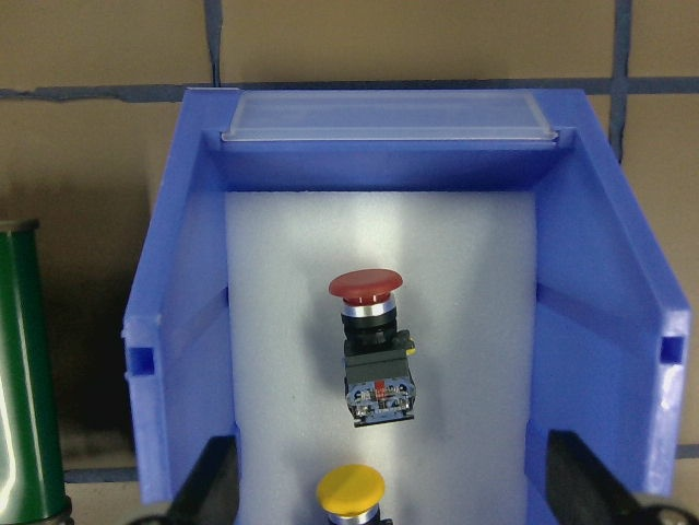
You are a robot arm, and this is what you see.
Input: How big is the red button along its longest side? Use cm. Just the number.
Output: 3.6
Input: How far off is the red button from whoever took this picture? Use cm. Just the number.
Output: 25.3
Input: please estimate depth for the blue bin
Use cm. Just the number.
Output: 21.3
